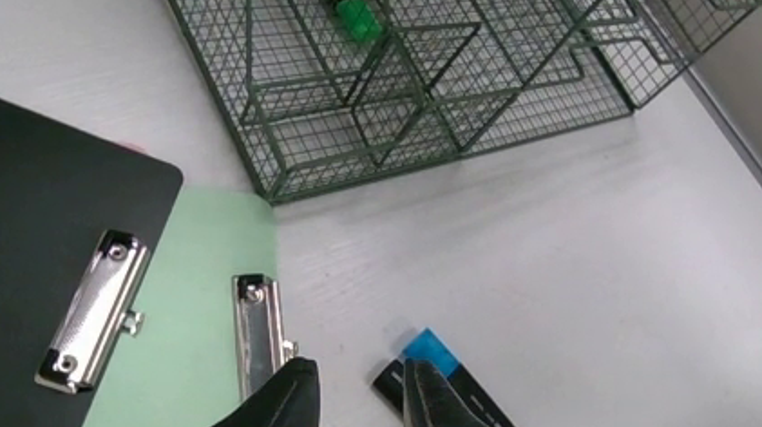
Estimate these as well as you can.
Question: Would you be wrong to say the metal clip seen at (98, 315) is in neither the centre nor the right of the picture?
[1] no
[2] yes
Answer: 1

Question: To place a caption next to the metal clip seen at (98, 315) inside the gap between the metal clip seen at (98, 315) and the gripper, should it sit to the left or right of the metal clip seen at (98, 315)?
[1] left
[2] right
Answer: 2

